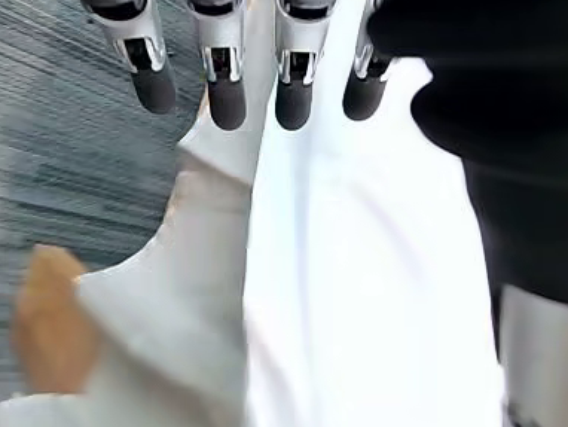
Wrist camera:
**Question:** Determine the distance from point <17, 49> to point <476, 188>. I need it in mm. Number only.
**Answer:** 601

**Question:** Determine the distance from point <34, 20> to point <64, 148>. I need it in mm. Number only.
**Answer:** 156

**Question:** Determine the distance from point <516, 351> to point <543, 329>. I need it in mm. Number only.
**Answer:** 8

